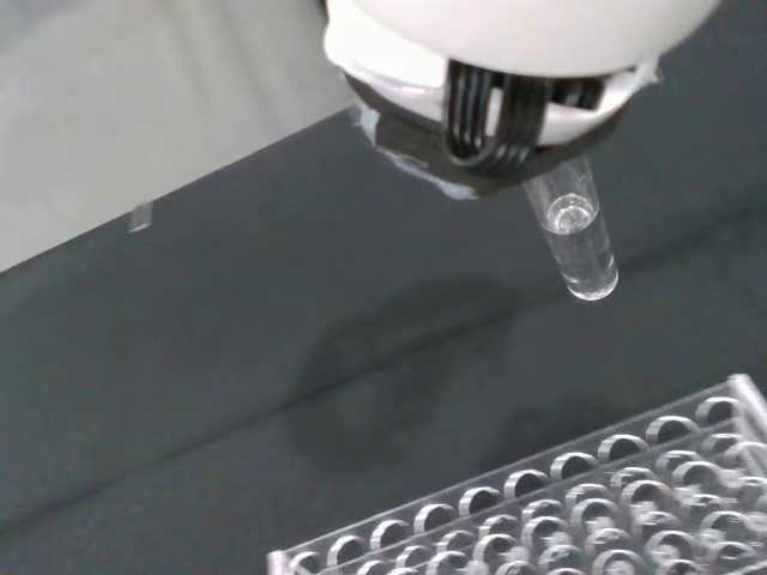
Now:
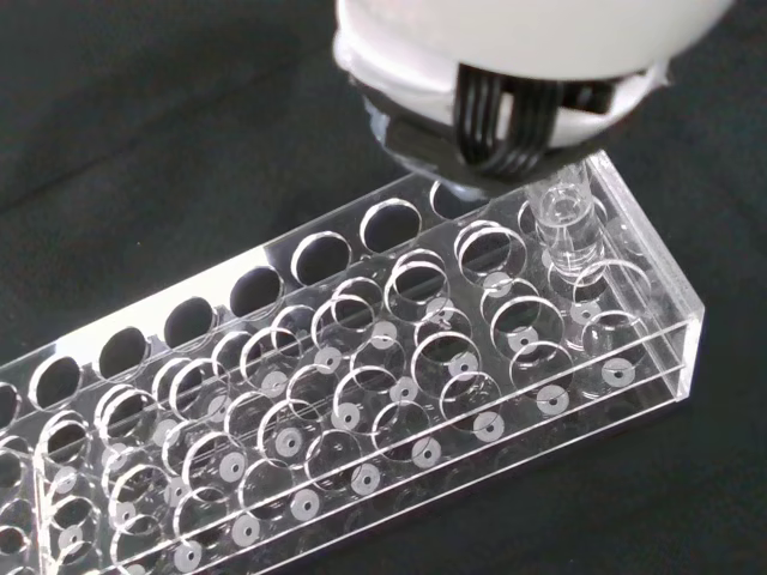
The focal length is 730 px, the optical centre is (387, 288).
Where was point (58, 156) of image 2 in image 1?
[333, 365]
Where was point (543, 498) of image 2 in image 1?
out of view
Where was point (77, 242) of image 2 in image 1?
[350, 431]
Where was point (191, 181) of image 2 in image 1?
[436, 393]
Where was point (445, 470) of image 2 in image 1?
out of view
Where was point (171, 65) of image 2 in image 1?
[418, 304]
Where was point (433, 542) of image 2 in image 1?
out of view
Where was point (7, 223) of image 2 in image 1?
[297, 412]
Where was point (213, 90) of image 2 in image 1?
[451, 326]
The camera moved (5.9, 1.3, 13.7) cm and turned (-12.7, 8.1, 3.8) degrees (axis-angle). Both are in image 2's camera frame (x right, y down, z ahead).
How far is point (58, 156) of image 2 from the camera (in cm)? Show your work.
Match in image 1: (333, 365)
Lens distortion: small
Corrected for the turn = (333, 365) rotated by (12.7, -8.1, -3.8) degrees = (227, 209)
Parallax in x = 227 - 58 = 169 px
Pixels from centre = 227 - 387 = -160 px
Depth = (focal length * move right - pixels from centre * move ahead) / parallax = (730 * 5.9 - (-160) * 13.7) / 169 = (4307 - (-2192)) / 169 = 6499 / 169 = 38.5 cm
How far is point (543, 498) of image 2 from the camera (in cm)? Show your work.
Match in image 1: out of view, so can't triangulate
Depth ~ 24.6 cm
